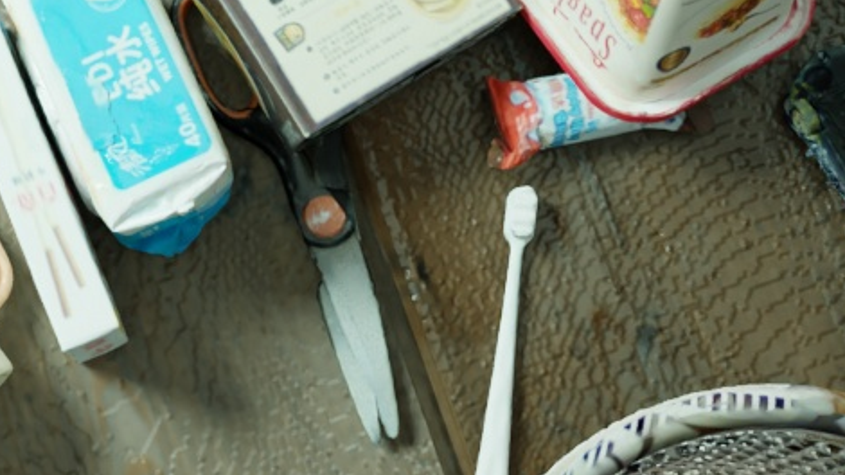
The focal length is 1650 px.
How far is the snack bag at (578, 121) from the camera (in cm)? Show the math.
Edge pixels: (497, 128), (686, 115)
True size ~ 8.4 cm
Apparent size = sqrt((686 - 497)**2 + (128 - 115)**2) = 189 px
Depth = focal length * true size / apparent size = 1650 * 8.4 / 189 = 73.3 cm
